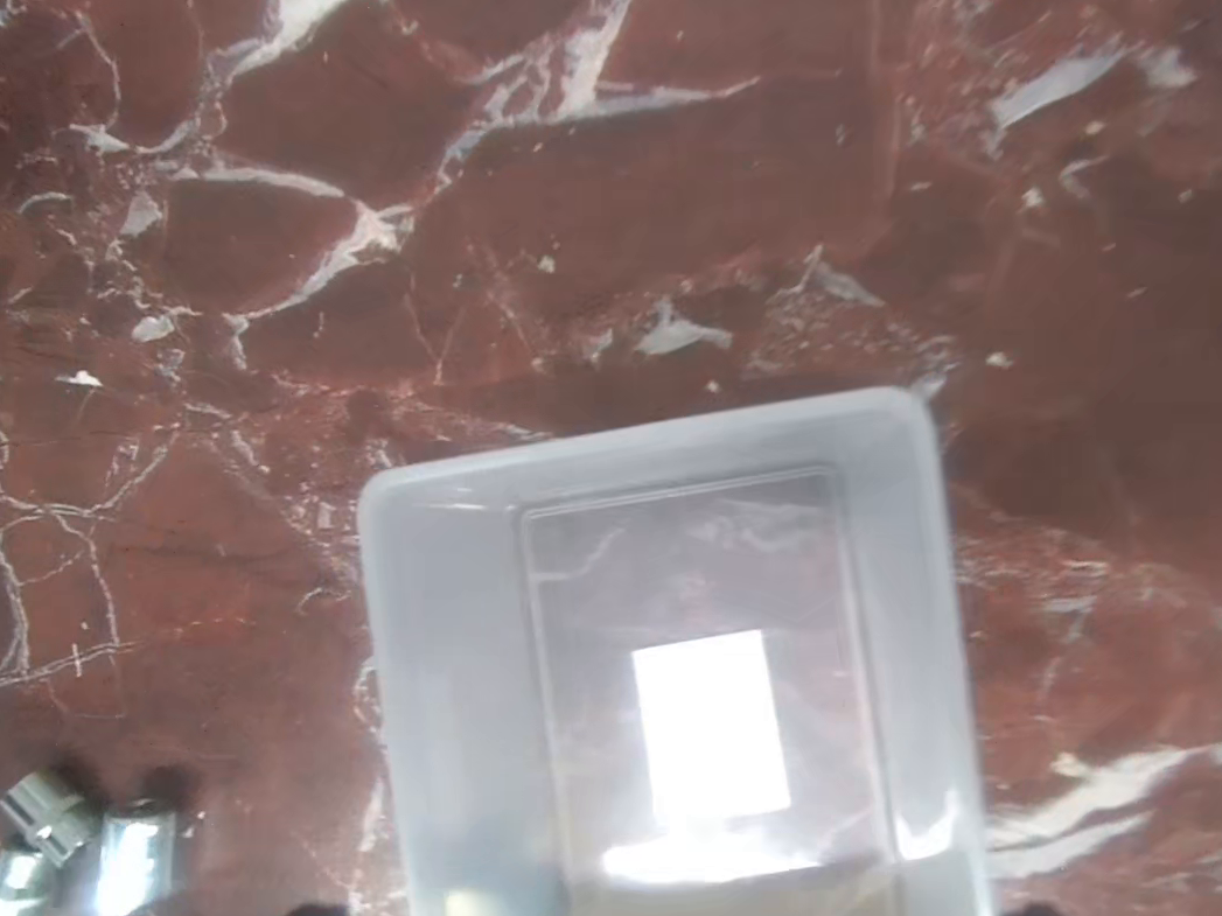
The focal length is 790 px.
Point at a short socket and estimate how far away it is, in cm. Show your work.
Pixel: (44, 805)
Edge pixels: (20, 781), (80, 847)
Size in the image = √((80 − 20)² + (847 − 781)²) = 89 px
Real size ≈ 2.5 cm
Distance from the camera = focal length × real size / size in the image = 790 × 2.5 / 89 = 22.2 cm
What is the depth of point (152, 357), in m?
0.236
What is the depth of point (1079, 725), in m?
0.207
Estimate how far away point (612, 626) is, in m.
0.220
